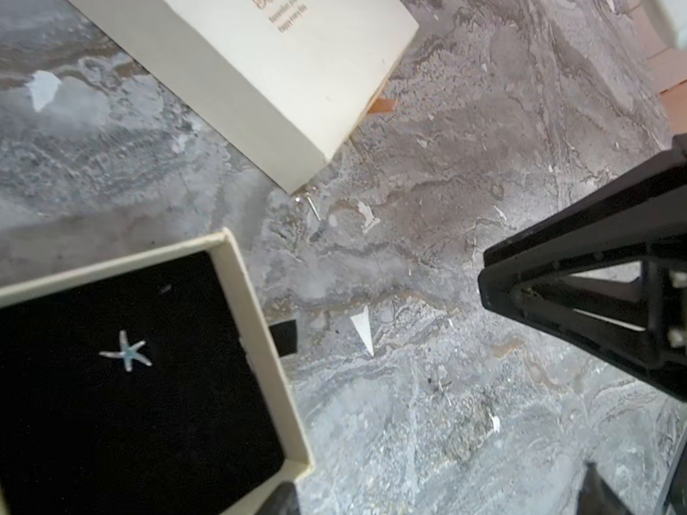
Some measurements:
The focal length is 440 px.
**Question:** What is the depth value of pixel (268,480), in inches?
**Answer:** 5.6 inches

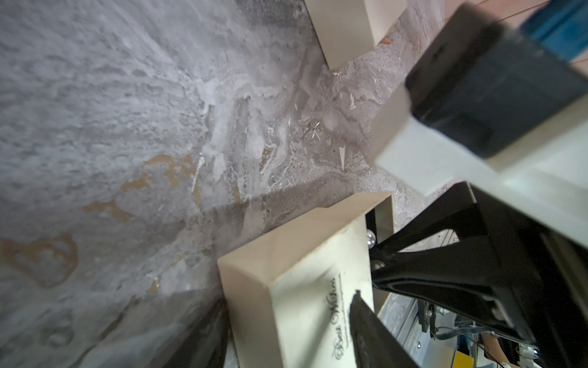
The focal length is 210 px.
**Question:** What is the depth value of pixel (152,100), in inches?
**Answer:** 3.0 inches

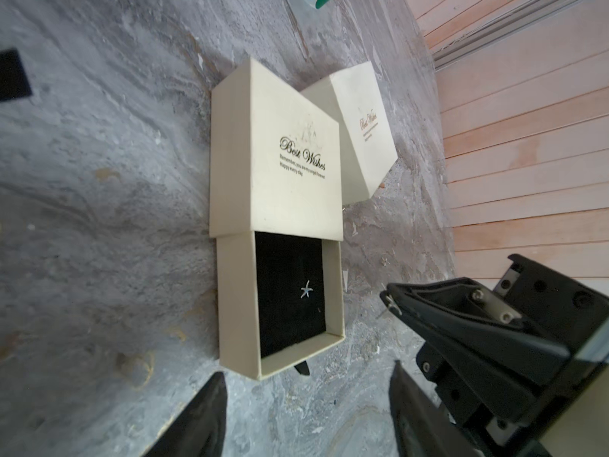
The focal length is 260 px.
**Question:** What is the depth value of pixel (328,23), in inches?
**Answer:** 10.2 inches

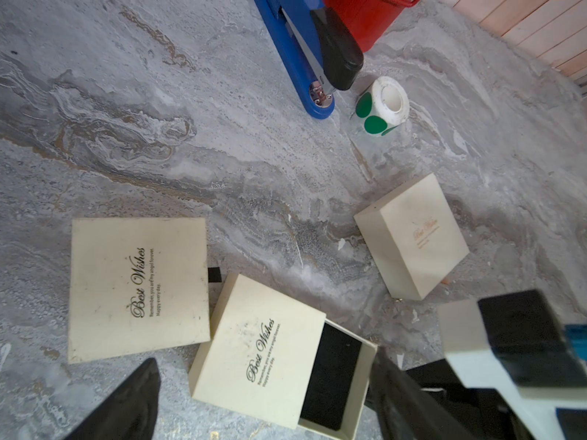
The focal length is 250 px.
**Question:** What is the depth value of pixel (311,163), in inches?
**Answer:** 10.2 inches

